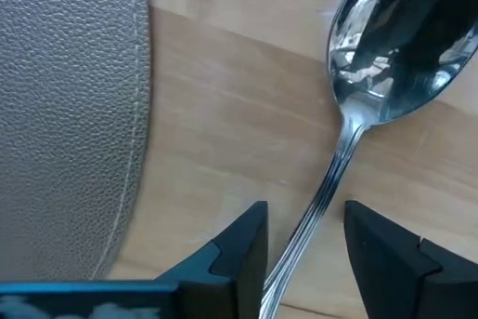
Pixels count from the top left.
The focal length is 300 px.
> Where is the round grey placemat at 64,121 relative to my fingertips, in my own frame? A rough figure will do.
left 3 inches, up 1 inch, back 0 inches
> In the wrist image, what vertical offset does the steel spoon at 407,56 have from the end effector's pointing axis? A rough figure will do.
up 2 inches
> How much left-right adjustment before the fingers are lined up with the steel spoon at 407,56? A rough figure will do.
right 1 inch
